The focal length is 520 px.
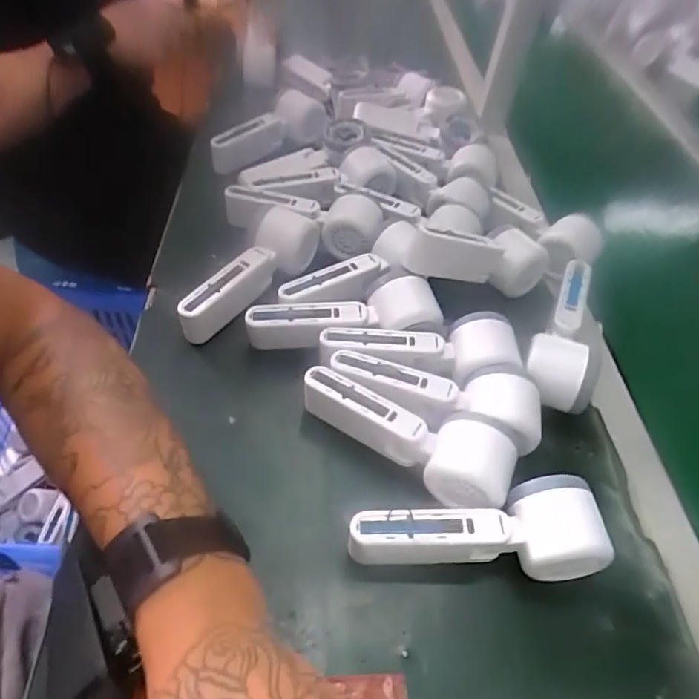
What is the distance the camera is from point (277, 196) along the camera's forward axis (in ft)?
1.726

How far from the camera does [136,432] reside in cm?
28.3

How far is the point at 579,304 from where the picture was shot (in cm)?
46.2

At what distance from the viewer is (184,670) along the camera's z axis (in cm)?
20.8

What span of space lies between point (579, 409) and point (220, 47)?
0.506 m

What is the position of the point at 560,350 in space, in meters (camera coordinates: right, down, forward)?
(0.169, 0.001, 0.417)

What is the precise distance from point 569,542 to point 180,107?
0.772 meters

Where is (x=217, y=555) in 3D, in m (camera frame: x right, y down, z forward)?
(-0.063, 0.099, 0.250)

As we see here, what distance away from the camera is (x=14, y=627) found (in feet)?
1.394

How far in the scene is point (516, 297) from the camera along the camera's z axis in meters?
0.525

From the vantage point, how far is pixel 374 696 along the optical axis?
0.271 m

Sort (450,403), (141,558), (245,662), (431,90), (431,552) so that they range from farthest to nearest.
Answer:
1. (431,90)
2. (450,403)
3. (431,552)
4. (141,558)
5. (245,662)

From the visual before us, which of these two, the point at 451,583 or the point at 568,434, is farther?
the point at 568,434

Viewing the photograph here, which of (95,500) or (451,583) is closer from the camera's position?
(95,500)

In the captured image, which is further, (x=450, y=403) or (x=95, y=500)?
(x=450, y=403)

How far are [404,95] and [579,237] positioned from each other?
27.9cm

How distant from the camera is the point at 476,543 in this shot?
1.073 feet

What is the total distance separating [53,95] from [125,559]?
603 mm

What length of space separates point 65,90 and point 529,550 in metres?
0.675

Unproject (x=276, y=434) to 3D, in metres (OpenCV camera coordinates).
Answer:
(-0.058, 0.067, 0.412)

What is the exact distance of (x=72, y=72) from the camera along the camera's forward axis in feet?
1.915

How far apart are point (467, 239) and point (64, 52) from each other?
0.488 meters

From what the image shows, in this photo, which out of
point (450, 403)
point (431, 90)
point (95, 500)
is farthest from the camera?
point (431, 90)
